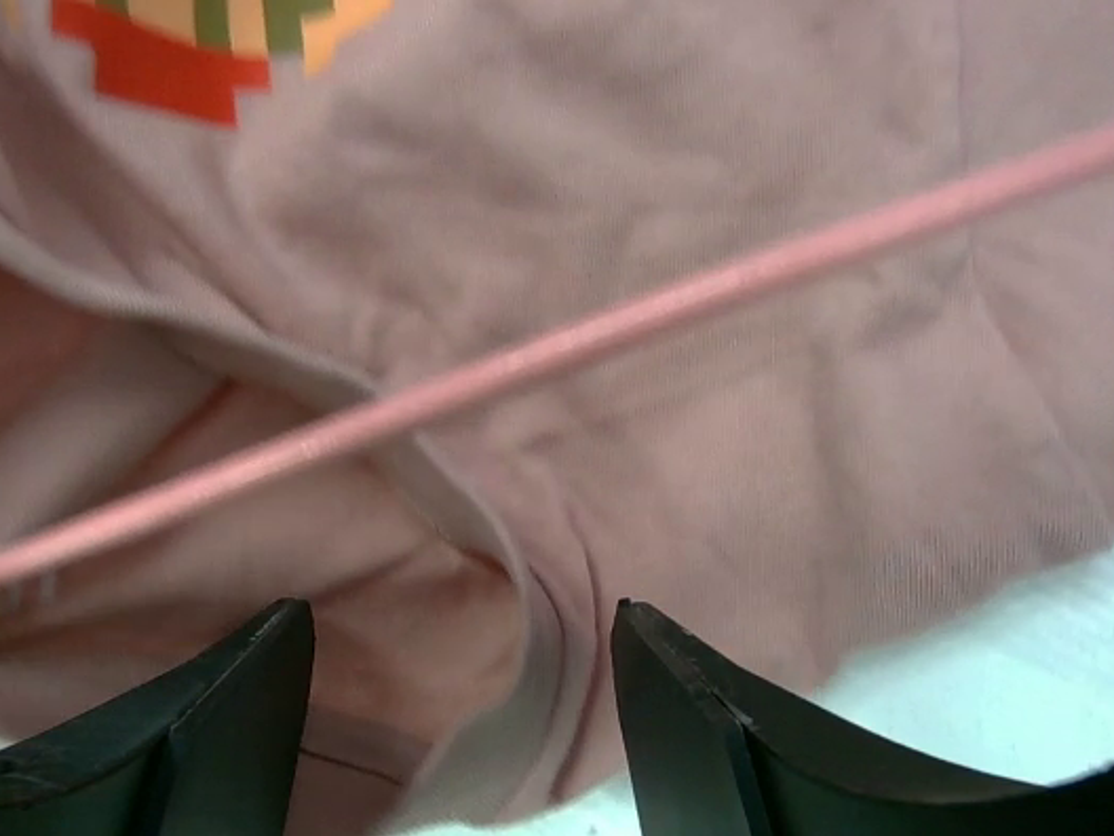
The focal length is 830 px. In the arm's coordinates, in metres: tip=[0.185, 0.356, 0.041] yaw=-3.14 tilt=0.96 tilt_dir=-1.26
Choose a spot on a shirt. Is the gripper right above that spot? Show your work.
Shirt: pixel (553, 632)
Where the gripper would land: (499, 611)
Offset right in the picture ~ 0.011 m
Offset up in the picture ~ -0.004 m
Picture right, in the arm's axes = (cos(yaw), sin(yaw)) = (cos(-3.14), sin(-3.14)) = (-1.000, -0.002)
Picture up, in the arm's axes = (-sin(yaw), cos(yaw)) = (0.002, -1.000)
Move = offset right * picture right + offset up * picture up = 0.011 * (-1.000, -0.002) + (-0.004) * (0.002, -1.000) = (-0.011, 0.004) m
Goal = tip + move = (0.185, 0.356) + (-0.011, 0.004) = (0.174, 0.360) m
Distance to move = sqrt((-0.011)**2 + 0.004**2) = 0.012 m
Lined up (within 0.02 m)? 0.012 < 0.02, so yes
